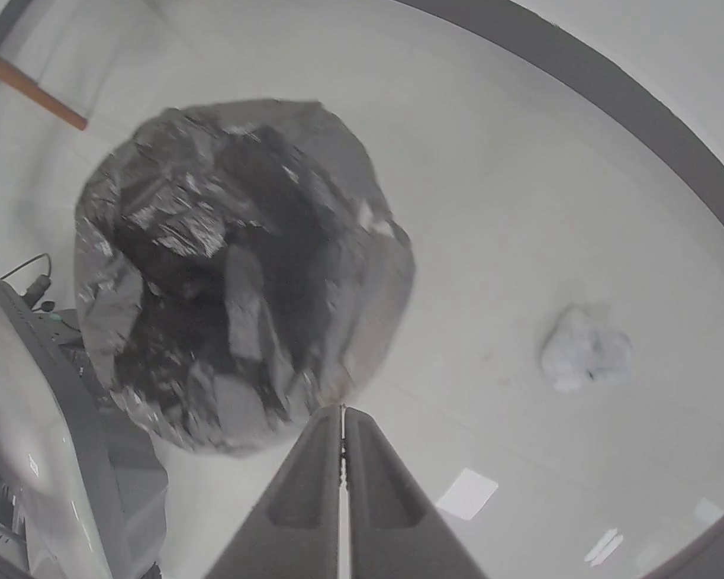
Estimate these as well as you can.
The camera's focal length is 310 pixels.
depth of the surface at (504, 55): 37cm
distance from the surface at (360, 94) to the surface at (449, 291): 30cm
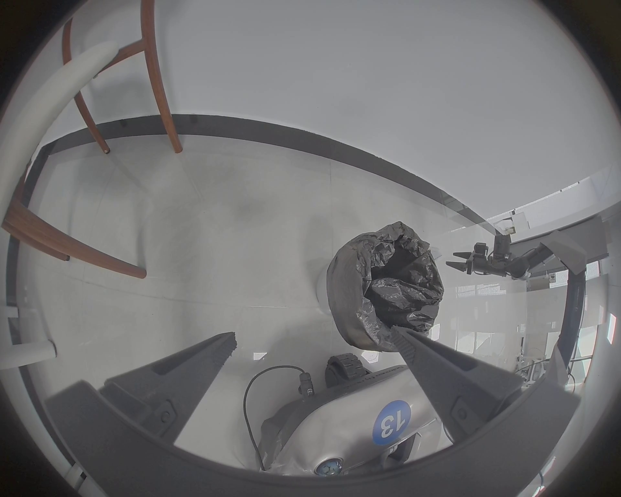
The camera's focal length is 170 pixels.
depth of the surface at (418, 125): 39cm
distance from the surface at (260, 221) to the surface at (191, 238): 19cm
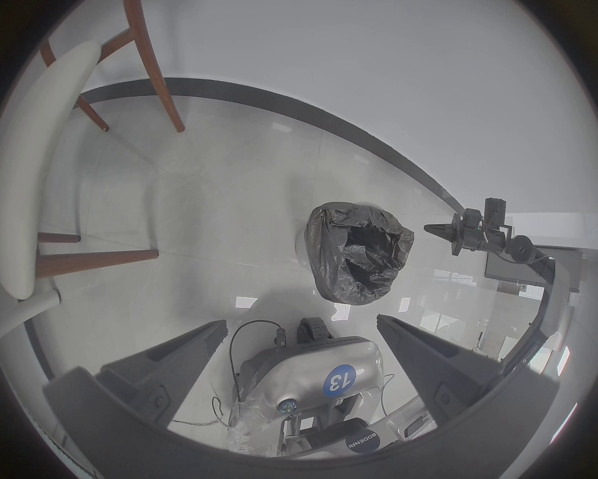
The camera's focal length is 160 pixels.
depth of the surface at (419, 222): 74cm
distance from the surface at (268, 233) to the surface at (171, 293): 36cm
